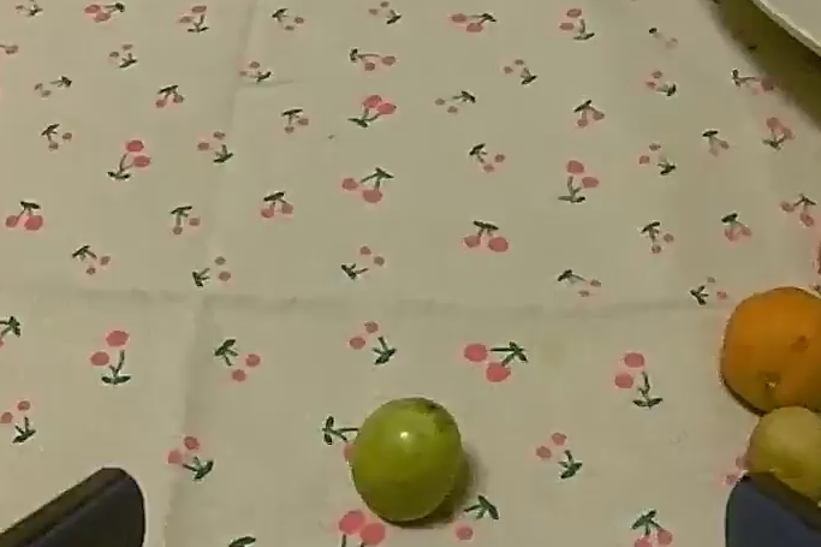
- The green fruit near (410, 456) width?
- 3 cm
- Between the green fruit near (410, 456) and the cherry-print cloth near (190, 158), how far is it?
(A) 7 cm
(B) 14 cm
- B
